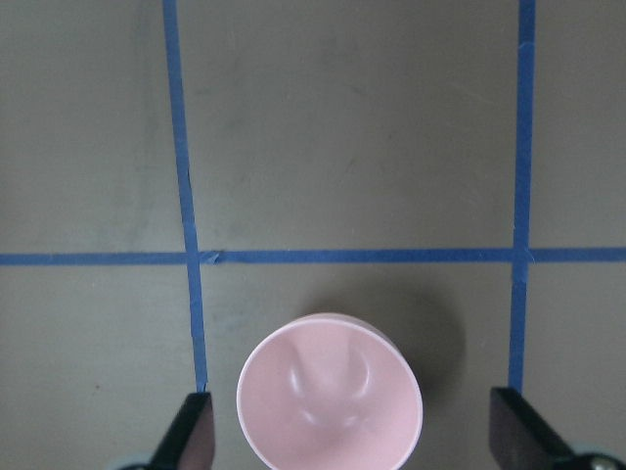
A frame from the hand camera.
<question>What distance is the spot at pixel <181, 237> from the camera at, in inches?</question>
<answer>13.3 in</answer>
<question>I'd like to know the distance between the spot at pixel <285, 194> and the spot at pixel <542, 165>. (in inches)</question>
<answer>6.7 in</answer>
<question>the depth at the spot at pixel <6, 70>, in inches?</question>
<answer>13.1 in</answer>
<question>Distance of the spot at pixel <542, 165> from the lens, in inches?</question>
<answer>11.5 in</answer>
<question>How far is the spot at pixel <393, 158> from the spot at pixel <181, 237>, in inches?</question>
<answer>6.5 in</answer>
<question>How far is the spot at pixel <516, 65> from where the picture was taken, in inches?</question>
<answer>11.2 in</answer>
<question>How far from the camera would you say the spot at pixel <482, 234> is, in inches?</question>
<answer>12.1 in</answer>
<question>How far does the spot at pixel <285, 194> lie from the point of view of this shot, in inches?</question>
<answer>12.6 in</answer>
